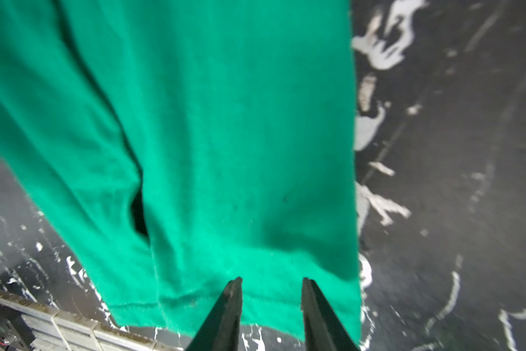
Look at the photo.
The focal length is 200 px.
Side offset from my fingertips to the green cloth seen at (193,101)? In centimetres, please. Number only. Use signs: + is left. 3.7
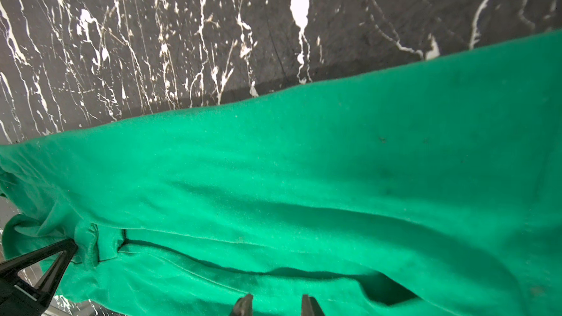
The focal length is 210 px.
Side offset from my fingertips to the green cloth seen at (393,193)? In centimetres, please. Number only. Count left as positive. -6.7
